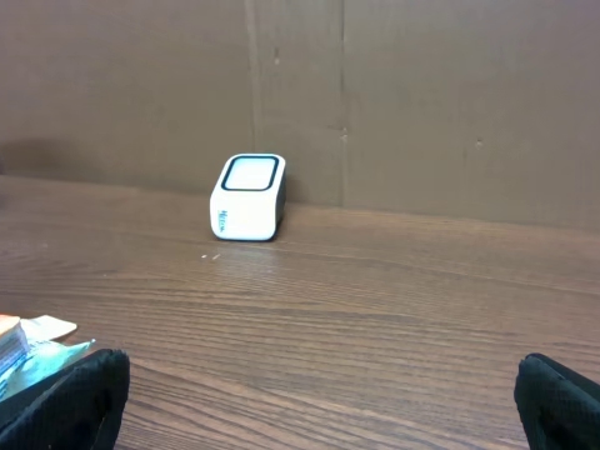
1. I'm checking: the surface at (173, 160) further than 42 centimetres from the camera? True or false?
true
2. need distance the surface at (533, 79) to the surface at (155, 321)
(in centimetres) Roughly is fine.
52 centimetres
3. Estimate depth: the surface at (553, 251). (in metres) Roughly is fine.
0.49 metres
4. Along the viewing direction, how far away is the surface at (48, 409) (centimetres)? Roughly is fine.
7 centimetres
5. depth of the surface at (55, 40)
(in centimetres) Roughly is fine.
72 centimetres
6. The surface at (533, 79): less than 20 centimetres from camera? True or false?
false
